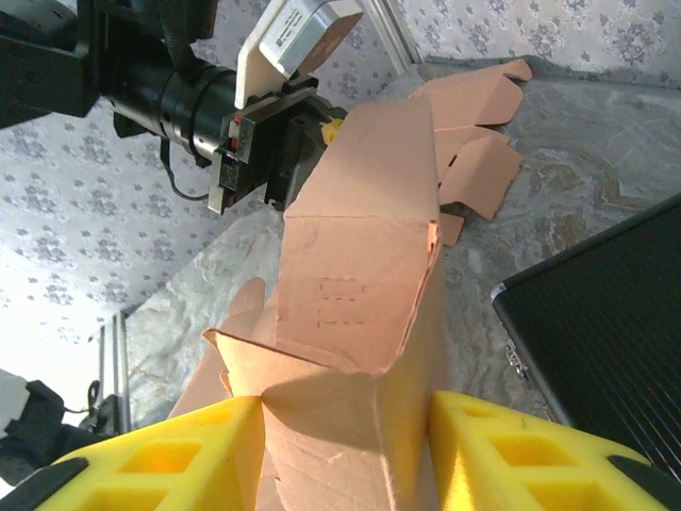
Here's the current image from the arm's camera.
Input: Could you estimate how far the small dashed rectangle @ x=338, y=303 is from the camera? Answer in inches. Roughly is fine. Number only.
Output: 4
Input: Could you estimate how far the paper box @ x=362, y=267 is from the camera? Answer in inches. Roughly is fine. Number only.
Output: 4
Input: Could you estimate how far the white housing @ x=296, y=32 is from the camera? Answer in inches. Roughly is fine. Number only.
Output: 8
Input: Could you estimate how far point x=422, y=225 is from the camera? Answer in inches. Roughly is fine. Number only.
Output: 4
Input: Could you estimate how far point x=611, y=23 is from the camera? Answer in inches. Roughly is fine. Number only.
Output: 17
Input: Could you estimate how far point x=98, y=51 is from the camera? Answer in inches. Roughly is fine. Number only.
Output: 10
